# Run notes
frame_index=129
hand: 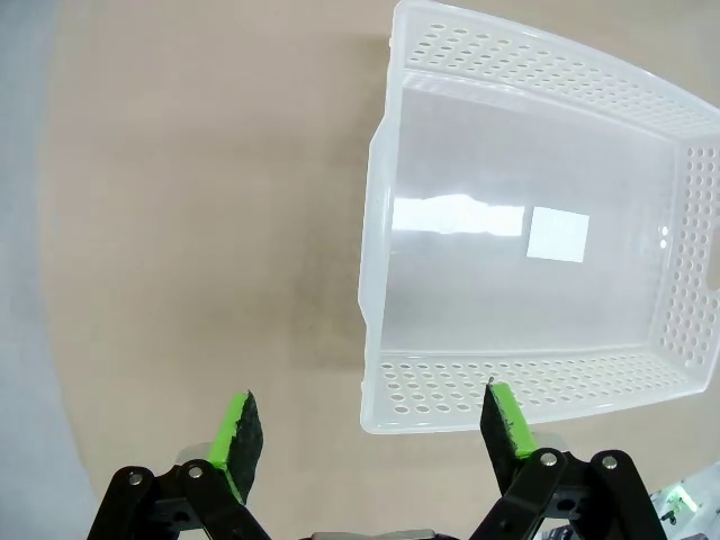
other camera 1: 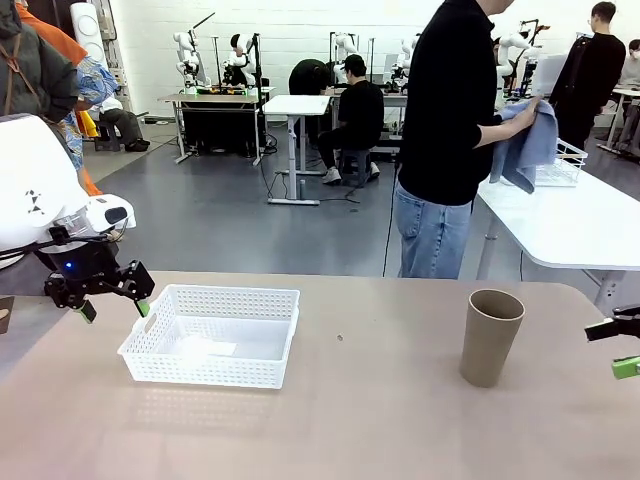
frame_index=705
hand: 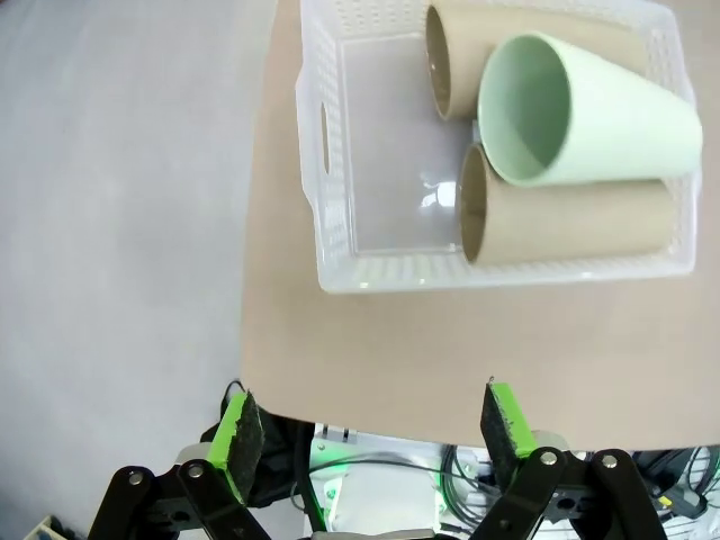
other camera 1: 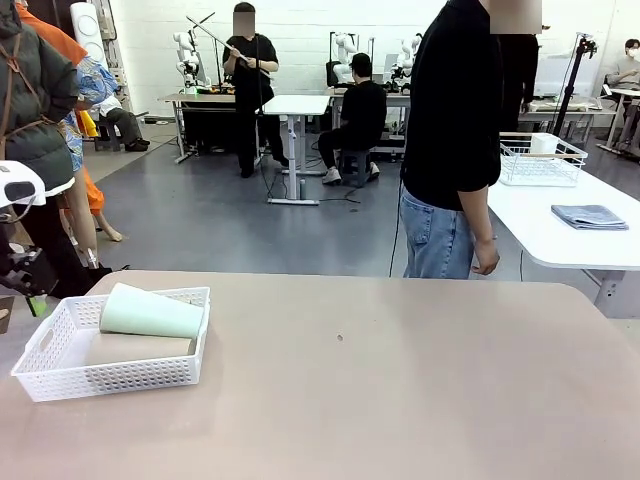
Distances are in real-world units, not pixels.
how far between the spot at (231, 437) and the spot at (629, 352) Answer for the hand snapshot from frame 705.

The vector from the spot at (231, 437) to the spot at (629, 352) has a length of 0.372 m.

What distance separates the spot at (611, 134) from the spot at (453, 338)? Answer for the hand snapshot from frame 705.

Measured point to point, the spot at (611, 134) and the spot at (453, 338) are 0.223 m apart.

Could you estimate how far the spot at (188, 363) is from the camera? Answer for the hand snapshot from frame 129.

Relative to the camera, the spot at (188, 363) sits at a depth of 0.258 m.

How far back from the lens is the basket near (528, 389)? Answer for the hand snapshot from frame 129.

The camera's distance to the basket near (528, 389) comes out to 0.240 m.

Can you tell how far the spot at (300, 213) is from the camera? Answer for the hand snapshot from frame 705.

The spot at (300, 213) is at a depth of 0.342 m.

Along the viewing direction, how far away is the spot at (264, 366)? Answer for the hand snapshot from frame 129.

Along the camera's viewing axis, the spot at (264, 366) is 0.263 m out.

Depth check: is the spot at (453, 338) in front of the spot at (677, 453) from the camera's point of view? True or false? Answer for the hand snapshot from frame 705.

true

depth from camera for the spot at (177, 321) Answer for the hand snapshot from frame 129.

The estimated depth of the spot at (177, 321) from the camera is 0.251 m.

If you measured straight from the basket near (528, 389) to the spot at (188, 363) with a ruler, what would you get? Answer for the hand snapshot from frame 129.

A string stretched from the basket near (528, 389) to the spot at (188, 363) would measure 0.226 m.

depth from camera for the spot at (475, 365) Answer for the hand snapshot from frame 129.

The spot at (475, 365) has a depth from the camera of 0.268 m.

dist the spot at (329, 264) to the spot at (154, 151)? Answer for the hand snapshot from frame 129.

The spot at (329, 264) and the spot at (154, 151) sit about 0.133 m from each other.

